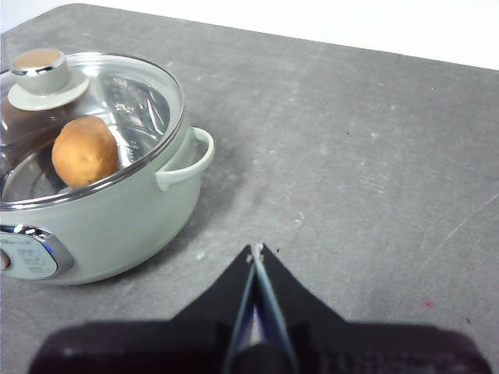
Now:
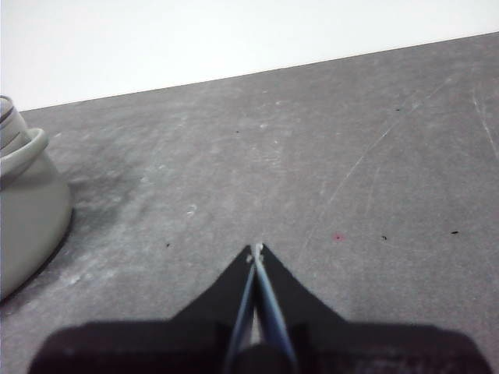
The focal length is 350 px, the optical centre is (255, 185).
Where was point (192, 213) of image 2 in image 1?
[300, 222]
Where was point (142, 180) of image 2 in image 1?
[254, 162]
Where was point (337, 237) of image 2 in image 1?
[428, 303]
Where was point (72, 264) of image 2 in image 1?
[197, 238]
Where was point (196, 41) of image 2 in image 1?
out of view
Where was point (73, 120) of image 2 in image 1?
[183, 48]
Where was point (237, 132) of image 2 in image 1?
[347, 134]
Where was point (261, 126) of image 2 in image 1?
[372, 135]
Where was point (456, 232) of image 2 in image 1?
out of view
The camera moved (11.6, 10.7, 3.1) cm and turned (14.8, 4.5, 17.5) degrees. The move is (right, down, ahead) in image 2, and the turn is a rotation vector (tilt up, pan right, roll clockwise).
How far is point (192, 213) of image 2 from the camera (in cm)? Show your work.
Match in image 1: (300, 222)
Lens distortion: small
With the camera's turn undone = (300, 222) rotated by (-14.8, -4.5, -17.5) degrees = (298, 304)
Shift in x = 298 - 192 = 106 px
Pixels from centre = 298 - 255 = 43 px
Depth = (focal length × move right - pixels from centre × move ahead) / shift = (350 × 11.6 - 43 × 3.1) / 106 = (4060 - 133.3) / 106 = 3926.7 / 106 = 37.0 cm
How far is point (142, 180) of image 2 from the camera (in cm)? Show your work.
Match in image 1: (254, 162)
Lens distortion: small
With the camera's turn undone = (254, 162) rotated by (-14.8, -4.5, -17.5) degrees = (233, 258)
Shift in x = 233 - 142 = 91 px
Pixels from centre = 233 - 255 = -22 px
Depth = (focal length × move right - pixels from centre × move ahead) / shift = (350 × 11.6 - (-22) × 3.1) / 91 = (4060 - (-68.2)) / 91 = 4128.2 / 91 = 45.4 cm
